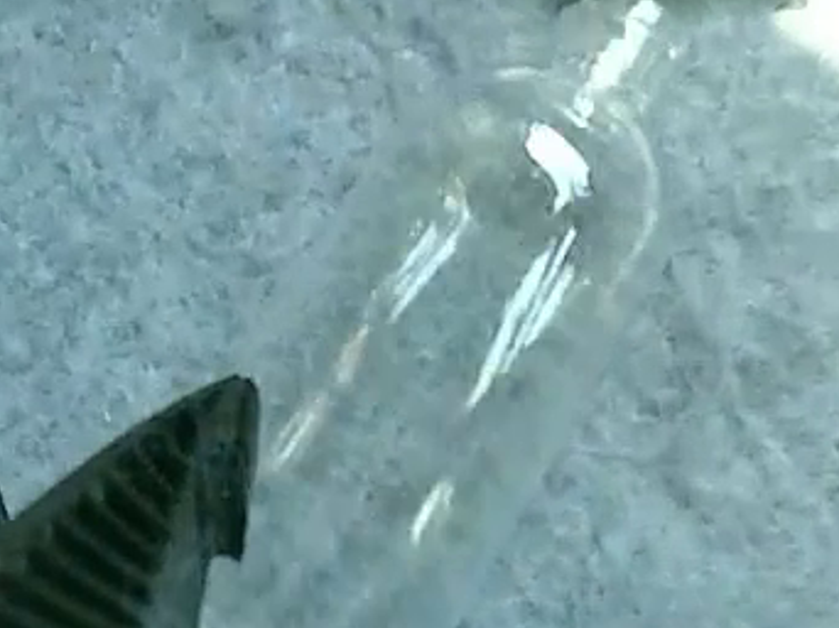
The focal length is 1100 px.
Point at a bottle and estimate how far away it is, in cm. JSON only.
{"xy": [435, 339], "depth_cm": 16.8}
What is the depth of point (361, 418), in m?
0.166
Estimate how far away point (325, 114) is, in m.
0.181
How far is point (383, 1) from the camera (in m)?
0.186
